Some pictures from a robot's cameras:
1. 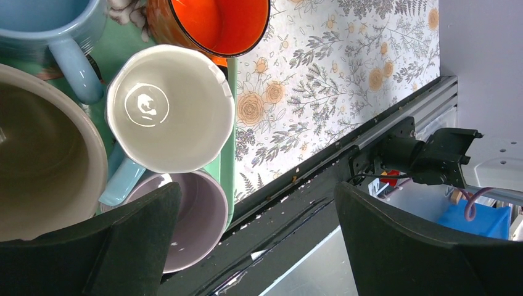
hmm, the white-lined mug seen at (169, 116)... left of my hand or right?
left
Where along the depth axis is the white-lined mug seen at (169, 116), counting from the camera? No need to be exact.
25 centimeters
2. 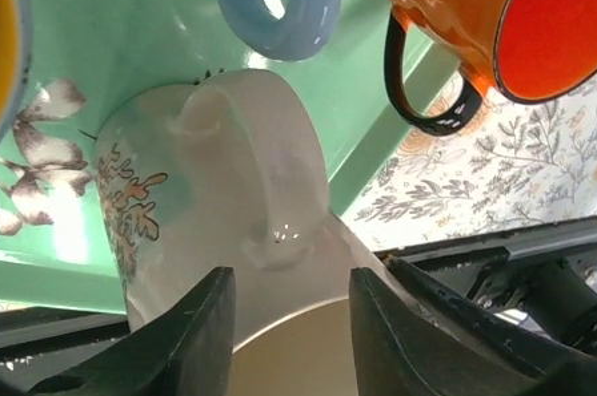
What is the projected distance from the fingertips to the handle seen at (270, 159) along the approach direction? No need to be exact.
3 centimeters
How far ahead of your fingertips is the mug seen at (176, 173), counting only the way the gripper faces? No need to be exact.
5 centimeters
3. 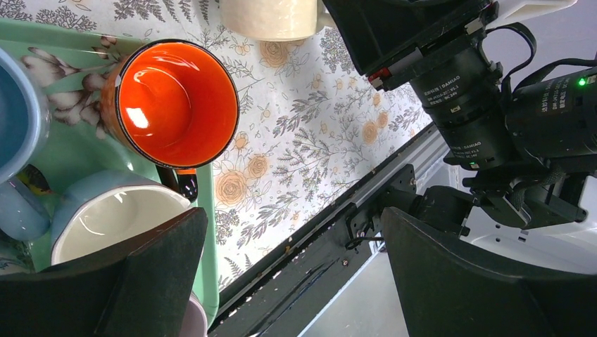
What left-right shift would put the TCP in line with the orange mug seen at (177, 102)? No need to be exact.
11 centimeters to the left
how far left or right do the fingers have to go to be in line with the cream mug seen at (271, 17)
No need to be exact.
2 centimeters to the left
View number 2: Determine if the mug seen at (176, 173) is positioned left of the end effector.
yep
